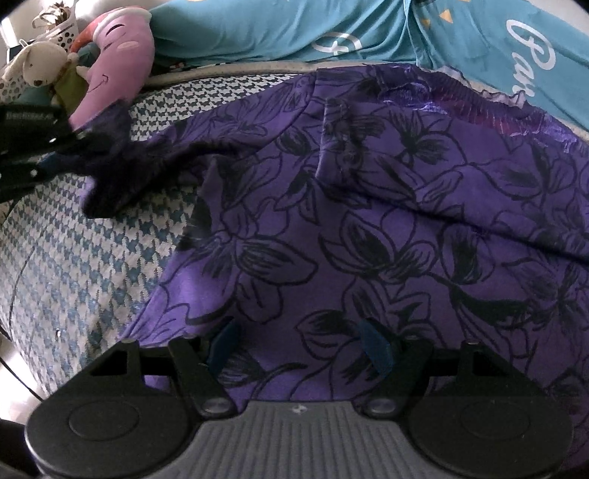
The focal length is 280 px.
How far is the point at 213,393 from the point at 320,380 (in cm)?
9.3

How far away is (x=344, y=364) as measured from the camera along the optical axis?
140 mm

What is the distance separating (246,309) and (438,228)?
0.140 meters

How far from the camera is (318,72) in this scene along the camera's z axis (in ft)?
0.886

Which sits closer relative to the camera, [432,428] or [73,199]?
[432,428]

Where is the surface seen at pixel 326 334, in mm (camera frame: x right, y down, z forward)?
(18, 53, 151)

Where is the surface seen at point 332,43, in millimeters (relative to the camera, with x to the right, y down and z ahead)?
(53, -284, 331)

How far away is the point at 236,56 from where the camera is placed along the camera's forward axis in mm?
395

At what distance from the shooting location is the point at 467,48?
0.252 metres

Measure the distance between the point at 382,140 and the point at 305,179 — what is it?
0.072 m

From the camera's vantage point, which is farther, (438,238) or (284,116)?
(284,116)

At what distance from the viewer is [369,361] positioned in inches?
5.50

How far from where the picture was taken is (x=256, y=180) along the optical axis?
0.717 feet

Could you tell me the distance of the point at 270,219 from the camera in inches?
7.55

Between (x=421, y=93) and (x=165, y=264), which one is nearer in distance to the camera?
(x=165, y=264)

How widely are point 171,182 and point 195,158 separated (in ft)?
0.121

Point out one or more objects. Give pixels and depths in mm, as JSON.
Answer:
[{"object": "purple floral garment", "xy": [371, 206], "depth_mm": 195}, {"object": "teal printed blanket", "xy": [280, 26], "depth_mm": 340}, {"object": "pink crescent-shaped plush", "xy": [115, 59], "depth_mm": 321}]

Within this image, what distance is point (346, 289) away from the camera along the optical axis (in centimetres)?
16.6
